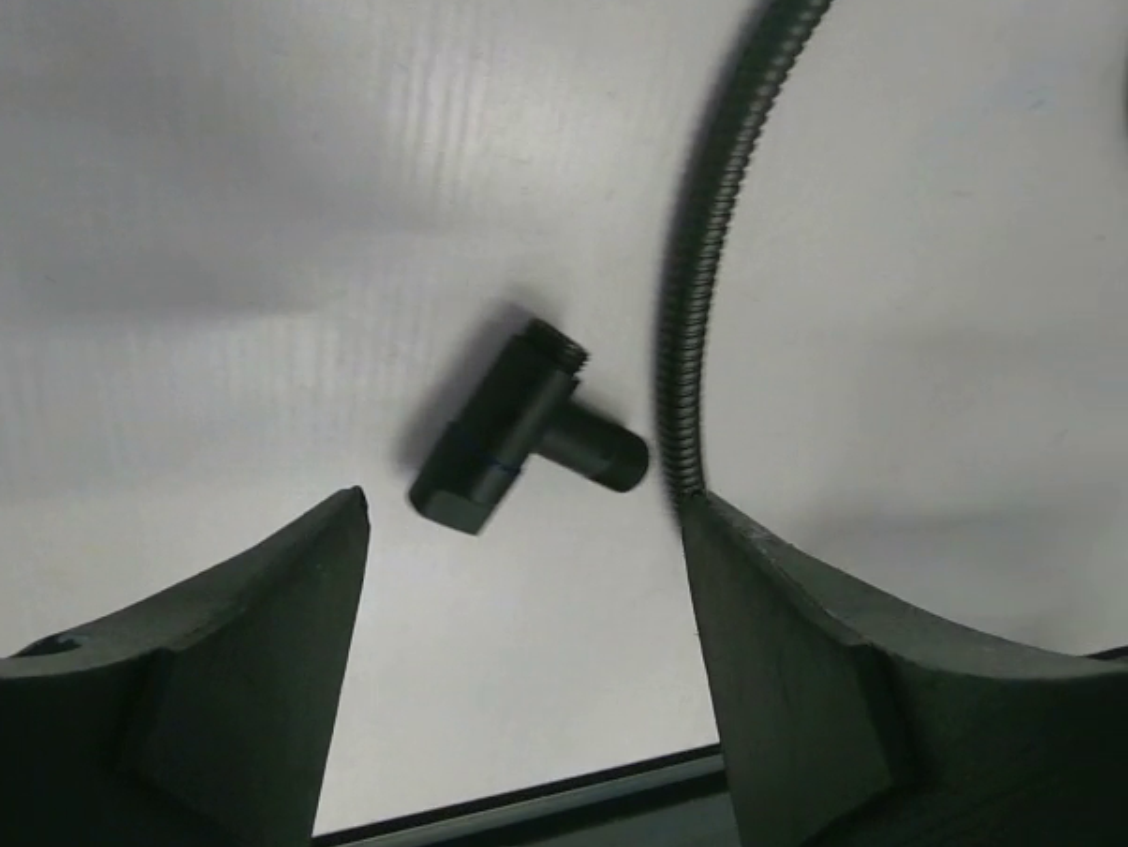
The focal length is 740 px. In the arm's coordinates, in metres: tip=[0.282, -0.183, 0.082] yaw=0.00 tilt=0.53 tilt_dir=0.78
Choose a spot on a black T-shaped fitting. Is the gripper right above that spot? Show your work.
Black T-shaped fitting: at (521, 415)
Going straight down, the gripper lands at: (428, 361)
Error right in the picture: about 0.020 m
Error up in the picture: about -0.012 m
Picture right, in the arm's axes = (cos(yaw), sin(yaw)) = (cos(0.00), sin(0.00)) = (1.000, 0.000)
Picture up, in the arm's axes = (-sin(yaw), cos(yaw)) = (0.000, 1.000)
Move = error right * picture right + error up * picture up = 0.020 * (1.000, 0.000) + (-0.012) * (0.000, 1.000) = (0.020, -0.012) m
Goal = tip + move = (0.282, -0.183) + (0.020, -0.012) = (0.302, -0.195) m
Length of the move = sqrt(0.020^2 + (-0.012)^2) = 0.023 m
Lined up (within 0.02 m)? 0.023 >= 0.02, so no
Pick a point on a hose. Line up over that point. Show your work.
Hose: at (681, 340)
Going straight down, the gripper lands at: (428, 361)
Error right in the picture: about 0.078 m
Error up in the picture: about -0.004 m
Picture right, in the arm's axes = (cos(yaw), sin(yaw)) = (cos(0.00), sin(0.00)) = (1.000, 0.000)
Picture up, in the arm's axes = (-sin(yaw), cos(yaw)) = (0.000, 1.000)
Move = error right * picture right + error up * picture up = 0.078 * (1.000, 0.000) + (-0.004) * (0.000, 1.000) = (0.078, -0.004) m
Goal = tip + move = (0.282, -0.183) + (0.078, -0.004) = (0.360, -0.187) m
Length of the move = sqrt(0.078^2 + (-0.004)^2) = 0.078 m
Lined up before moving (within 0.02 m)? 0.078 >= 0.02, so no
